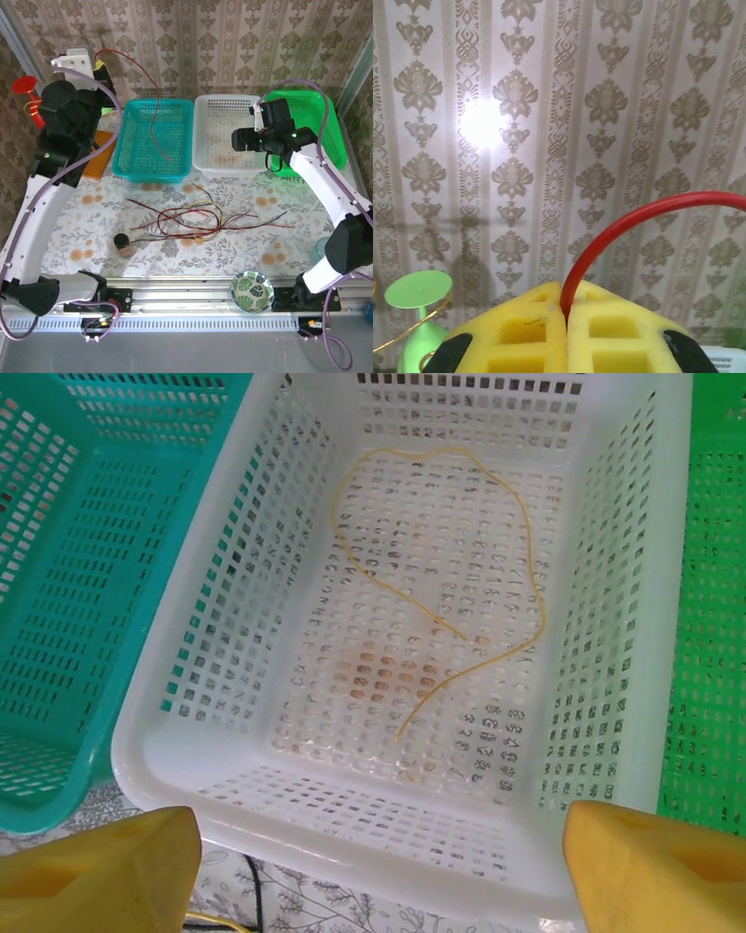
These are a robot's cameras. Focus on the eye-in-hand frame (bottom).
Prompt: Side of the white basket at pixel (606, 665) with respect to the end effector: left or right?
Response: right

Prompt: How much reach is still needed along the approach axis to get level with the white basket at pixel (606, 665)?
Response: ~14.5 centimetres

